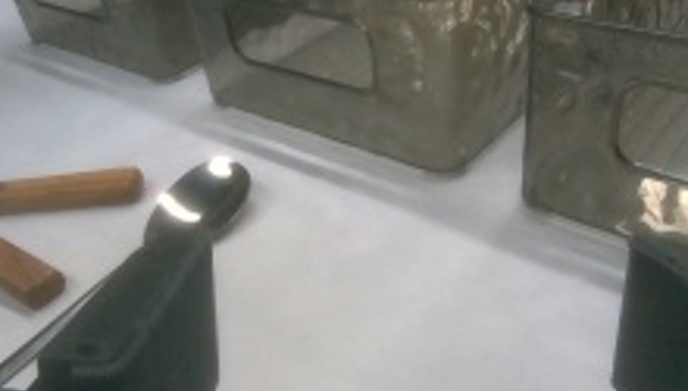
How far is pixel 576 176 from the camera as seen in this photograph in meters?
0.234

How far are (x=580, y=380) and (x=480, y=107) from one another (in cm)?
12.3

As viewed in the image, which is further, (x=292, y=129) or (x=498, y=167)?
(x=292, y=129)

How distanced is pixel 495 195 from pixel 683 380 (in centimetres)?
18.6

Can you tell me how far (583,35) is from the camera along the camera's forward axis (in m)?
0.207

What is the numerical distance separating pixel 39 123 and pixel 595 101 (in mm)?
283

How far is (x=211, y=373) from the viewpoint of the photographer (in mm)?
96

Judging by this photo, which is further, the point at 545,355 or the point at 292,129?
the point at 292,129

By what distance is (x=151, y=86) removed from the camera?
1.271ft

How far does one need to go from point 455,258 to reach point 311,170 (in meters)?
0.085

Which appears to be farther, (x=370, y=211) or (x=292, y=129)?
(x=292, y=129)

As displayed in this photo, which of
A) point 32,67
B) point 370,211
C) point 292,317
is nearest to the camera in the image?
point 292,317

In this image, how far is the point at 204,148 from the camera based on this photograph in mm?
323

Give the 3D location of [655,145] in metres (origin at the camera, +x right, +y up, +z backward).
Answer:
(0.115, 0.018, -0.249)

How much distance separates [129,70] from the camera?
1.320 feet

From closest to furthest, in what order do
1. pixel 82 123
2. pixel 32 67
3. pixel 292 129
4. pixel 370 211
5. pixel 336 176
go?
pixel 370 211, pixel 336 176, pixel 292 129, pixel 82 123, pixel 32 67

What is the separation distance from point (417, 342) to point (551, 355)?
41mm

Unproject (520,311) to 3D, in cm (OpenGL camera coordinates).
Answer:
(5.7, -3.7, -21.6)

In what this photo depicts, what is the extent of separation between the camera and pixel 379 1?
249 millimetres

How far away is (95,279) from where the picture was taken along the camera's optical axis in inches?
9.95

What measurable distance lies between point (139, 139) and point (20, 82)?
123 mm

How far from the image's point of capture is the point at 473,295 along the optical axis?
8.86 inches

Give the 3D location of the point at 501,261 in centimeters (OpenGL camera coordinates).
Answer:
(5.5, -2.3, -23.7)
